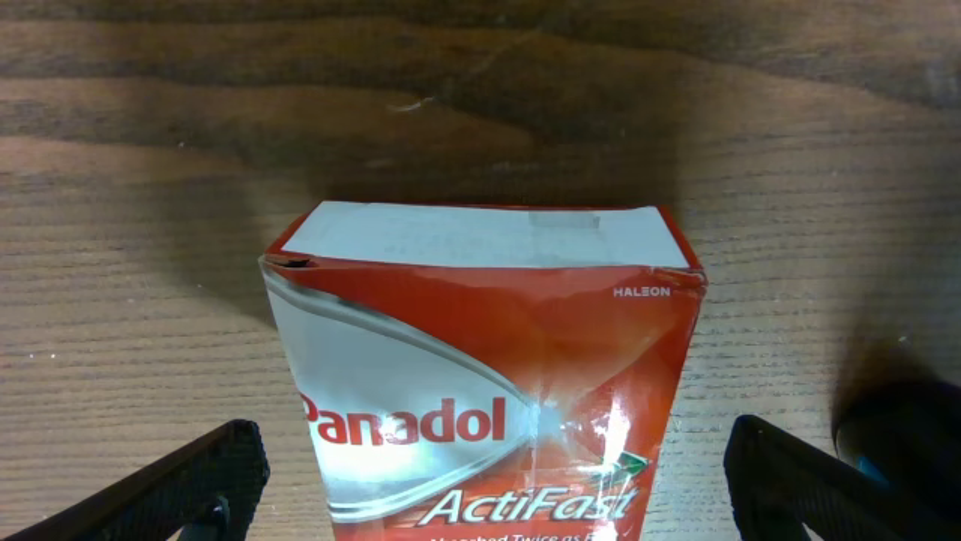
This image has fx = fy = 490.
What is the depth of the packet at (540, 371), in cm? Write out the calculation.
Physical size ~ 6.5 cm
Edges: (292, 371), (680, 371)
Size in the image = 680 - 292 = 388 px
Distance = focal length * physical size / size in the image = 490 * 6.5 / 388 = 8.2 cm
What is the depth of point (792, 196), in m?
0.105
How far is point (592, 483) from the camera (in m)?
0.090
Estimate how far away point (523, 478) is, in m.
0.089
